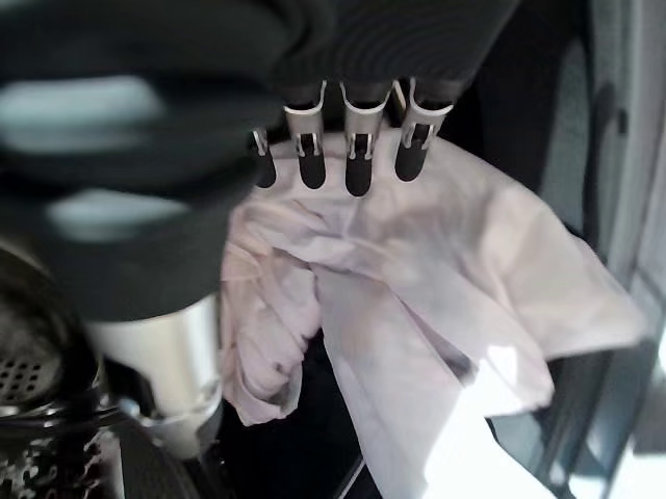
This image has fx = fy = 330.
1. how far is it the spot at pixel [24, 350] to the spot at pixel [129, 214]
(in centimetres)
About 47 cm
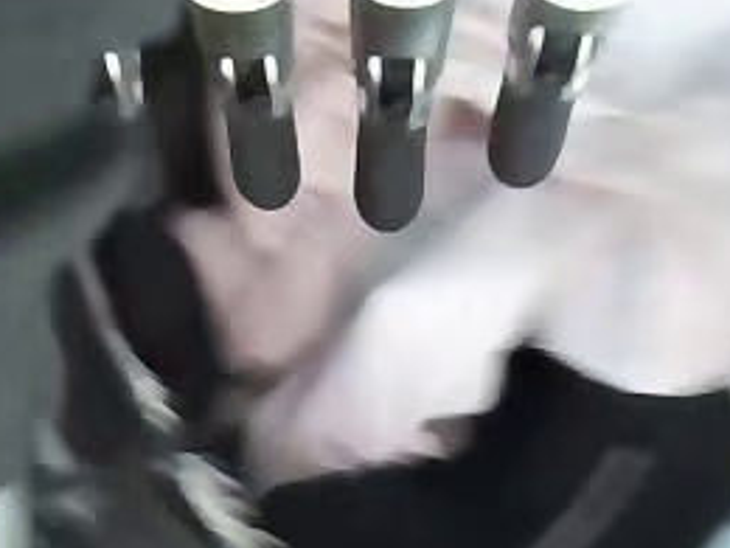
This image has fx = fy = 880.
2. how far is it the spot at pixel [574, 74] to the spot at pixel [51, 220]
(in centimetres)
About 10 cm
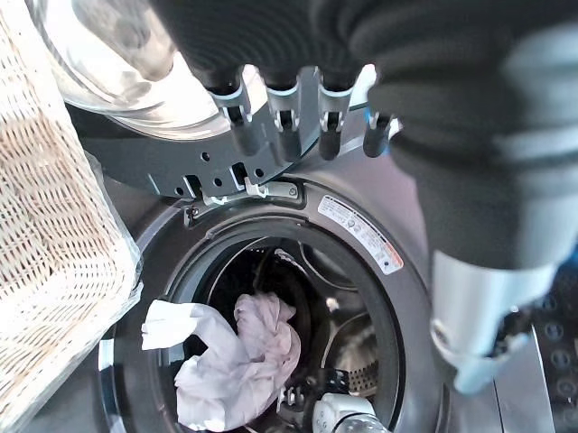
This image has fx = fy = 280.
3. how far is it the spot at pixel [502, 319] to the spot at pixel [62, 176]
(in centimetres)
About 32 cm
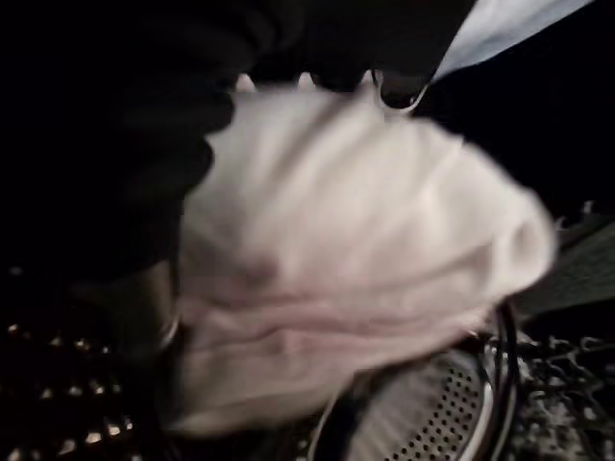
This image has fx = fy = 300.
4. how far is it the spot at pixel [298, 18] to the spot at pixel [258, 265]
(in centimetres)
About 5 cm
